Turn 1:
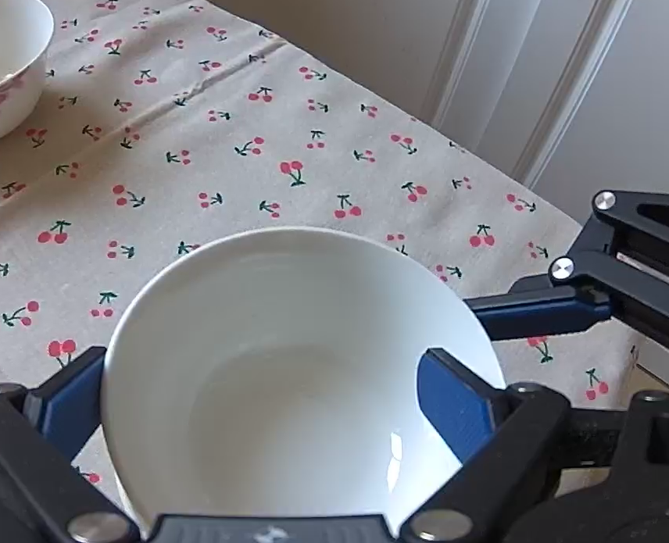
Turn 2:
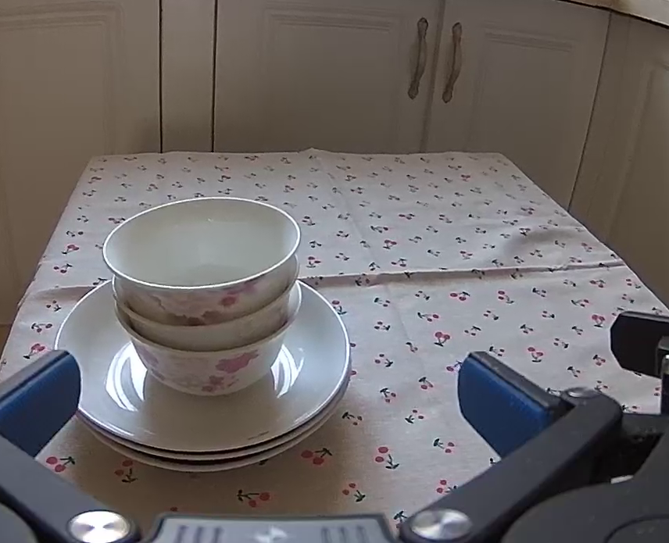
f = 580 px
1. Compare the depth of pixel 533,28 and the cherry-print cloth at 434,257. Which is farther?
Pixel 533,28.
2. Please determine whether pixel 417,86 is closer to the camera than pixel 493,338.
No.
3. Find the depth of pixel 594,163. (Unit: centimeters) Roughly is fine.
111 centimetres.
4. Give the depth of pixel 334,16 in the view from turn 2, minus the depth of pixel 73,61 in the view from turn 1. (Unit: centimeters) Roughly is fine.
55 centimetres.
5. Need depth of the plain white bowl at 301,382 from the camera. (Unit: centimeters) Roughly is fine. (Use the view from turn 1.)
17 centimetres.
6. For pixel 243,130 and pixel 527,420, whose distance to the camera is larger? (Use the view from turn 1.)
Pixel 243,130.
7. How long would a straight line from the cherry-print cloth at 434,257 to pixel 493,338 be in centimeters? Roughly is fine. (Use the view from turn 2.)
13 centimetres.
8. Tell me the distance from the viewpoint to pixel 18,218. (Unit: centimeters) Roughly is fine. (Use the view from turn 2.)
92 centimetres.
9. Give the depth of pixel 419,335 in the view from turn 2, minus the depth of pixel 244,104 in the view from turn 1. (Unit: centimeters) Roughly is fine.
11 centimetres.
